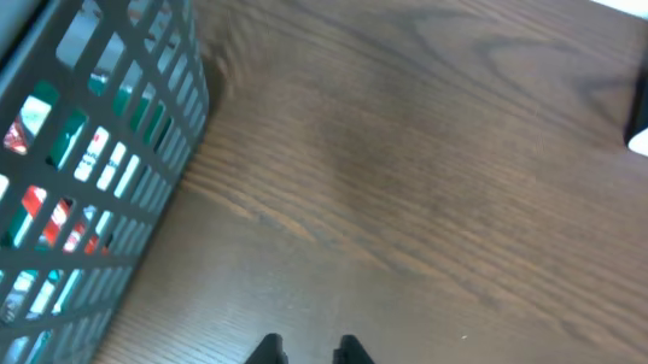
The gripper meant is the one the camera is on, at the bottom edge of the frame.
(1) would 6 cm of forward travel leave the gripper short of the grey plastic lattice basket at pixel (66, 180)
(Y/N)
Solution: Y
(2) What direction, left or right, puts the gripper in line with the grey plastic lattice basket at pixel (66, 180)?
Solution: The grey plastic lattice basket at pixel (66, 180)? left.
